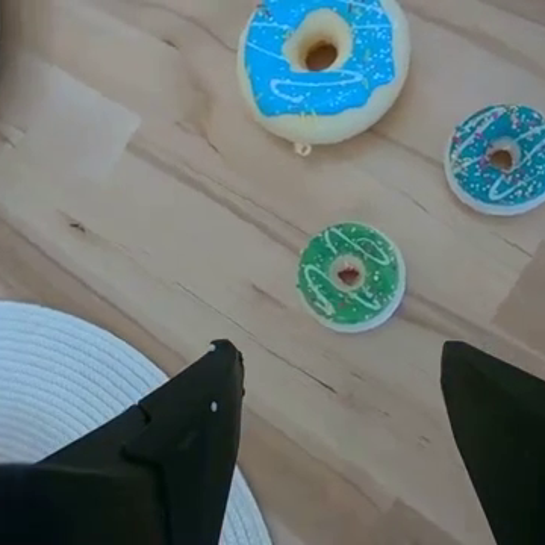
A graduated filter darkens the photo progressively toward its top edge. Which of the tiny blue donut @ (504,164) or the tiny green donut @ (350,264) gets darkened more? Format: JSON
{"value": "the tiny blue donut"}
In a left-right mirrored copy of the photo, which side of the tiny blue donut @ (504,164) is the tiny green donut @ (350,264) on, right or left? Format: JSON
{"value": "right"}
If paint floods the photo upward from the bottom, does the tiny blue donut @ (504,164) stay clear of it longer than the tiny green donut @ (350,264)? Format: JSON
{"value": "yes"}
Is it accurate to tell a viewer of this photo that the larger blue donut @ (289,91) sits on the left side of the tiny blue donut @ (504,164)? Format: JSON
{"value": "yes"}
